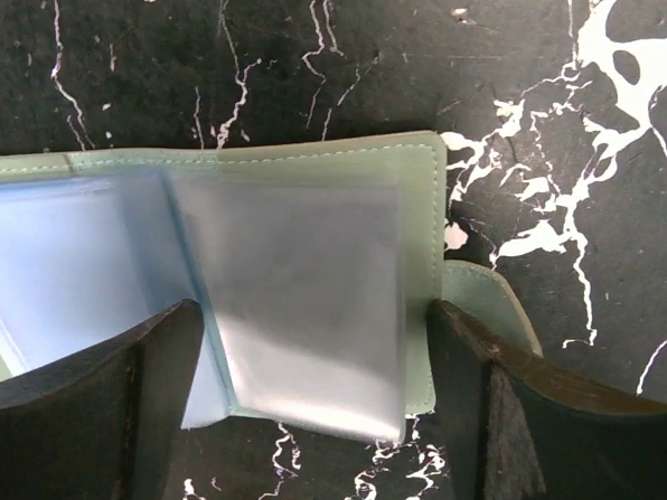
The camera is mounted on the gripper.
Comparing the spot at pixel 506,418 and the spot at pixel 302,310, the smaller distance from the camera belongs to the spot at pixel 506,418.
Measured from the camera, the spot at pixel 503,358 is 9.4 cm away.
Along the camera's viewing axis, the spot at pixel 646,37 is 11.1 cm out.
The spot at pixel 432,2 has a depth from the camera of 11.0 cm.
In the real scene, the spot at pixel 92,200 and the spot at pixel 503,358 are separated by 11.4 cm, point to point.
The camera sees the spot at pixel 92,200 at a depth of 13.5 cm.
Relative to the camera, the spot at pixel 243,480 sits at a depth of 20.8 cm.
